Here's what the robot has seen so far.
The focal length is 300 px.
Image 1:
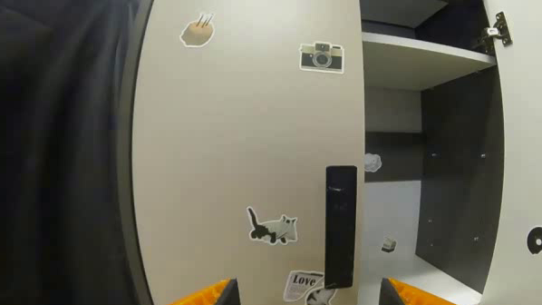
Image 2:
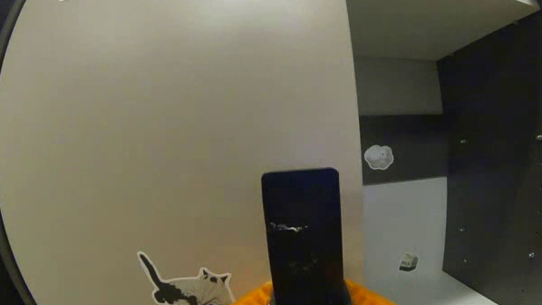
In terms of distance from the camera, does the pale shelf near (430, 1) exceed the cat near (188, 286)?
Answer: Yes.
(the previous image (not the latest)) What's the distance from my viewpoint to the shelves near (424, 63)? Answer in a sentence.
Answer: The shelves near (424, 63) are at a depth of 39.8 centimeters.
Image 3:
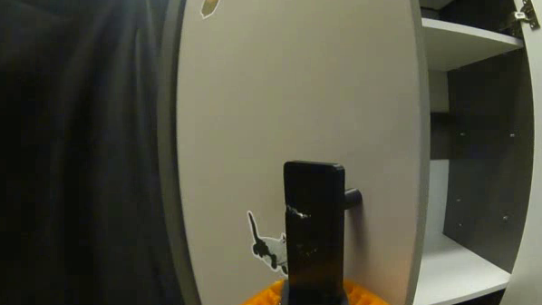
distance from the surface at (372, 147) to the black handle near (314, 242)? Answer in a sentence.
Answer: The black handle near (314, 242) lies at a distance from the surface at (372, 147) of about 6.0 centimeters.
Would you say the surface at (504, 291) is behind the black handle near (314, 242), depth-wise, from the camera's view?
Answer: Yes.
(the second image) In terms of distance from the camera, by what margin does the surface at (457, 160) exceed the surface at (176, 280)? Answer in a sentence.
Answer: Subtracting the depth of the surface at (176, 280) from that of the surface at (457, 160) gives 25.7 centimeters.
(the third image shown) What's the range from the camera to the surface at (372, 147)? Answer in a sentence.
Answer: The camera depth at the surface at (372, 147) is 13.6 centimeters.
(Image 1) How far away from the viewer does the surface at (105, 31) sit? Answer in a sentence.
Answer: The picture puts the surface at (105, 31) at a depth of 85.7 centimeters.
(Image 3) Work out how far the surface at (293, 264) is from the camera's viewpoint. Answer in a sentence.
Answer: The surface at (293, 264) appears at a camera distance of 12.2 centimeters.
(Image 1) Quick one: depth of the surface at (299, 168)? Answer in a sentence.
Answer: The surface at (299, 168) has a depth from the camera of 29.4 centimeters.
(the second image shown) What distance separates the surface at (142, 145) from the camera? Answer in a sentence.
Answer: The distance between the lens and the surface at (142, 145) is 14.4 centimeters.
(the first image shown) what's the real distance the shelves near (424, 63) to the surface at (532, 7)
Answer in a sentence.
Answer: Measured point to point, the shelves near (424, 63) and the surface at (532, 7) are 21.4 centimeters apart.
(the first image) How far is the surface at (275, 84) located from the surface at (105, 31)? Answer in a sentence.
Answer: The segment joining the surface at (275, 84) and the surface at (105, 31) has a length of 94.2 centimeters.
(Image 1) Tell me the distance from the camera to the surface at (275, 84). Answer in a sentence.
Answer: The camera's distance to the surface at (275, 84) comes out to 29.3 centimeters.
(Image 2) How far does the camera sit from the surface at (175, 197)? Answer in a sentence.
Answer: The camera depth at the surface at (175, 197) is 14.4 centimeters.
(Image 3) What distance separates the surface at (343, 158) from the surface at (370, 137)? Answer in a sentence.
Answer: From the surface at (343, 158) to the surface at (370, 137) it is 2.0 centimeters.
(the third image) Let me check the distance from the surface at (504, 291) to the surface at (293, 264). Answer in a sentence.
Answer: A string stretched from the surface at (504, 291) to the surface at (293, 264) would measure 47.9 centimeters.
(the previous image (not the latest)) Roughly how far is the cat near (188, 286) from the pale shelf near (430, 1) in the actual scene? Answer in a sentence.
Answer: A string stretched from the cat near (188, 286) to the pale shelf near (430, 1) would measure 34.7 centimeters.
